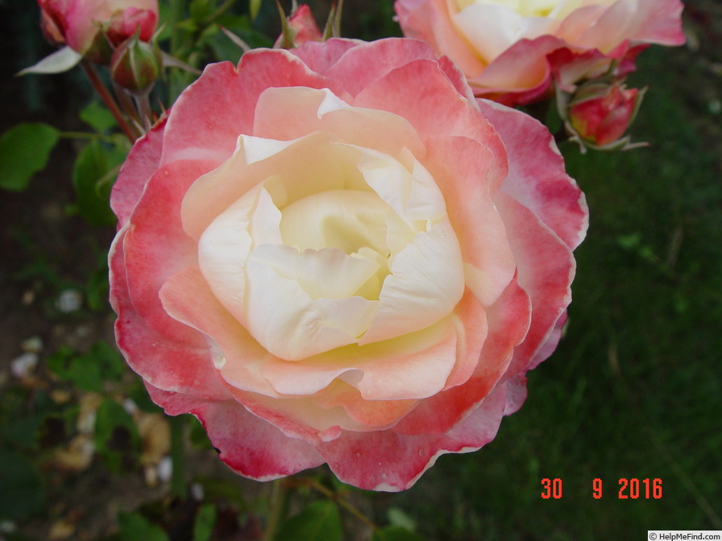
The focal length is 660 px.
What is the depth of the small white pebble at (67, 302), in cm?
49.5
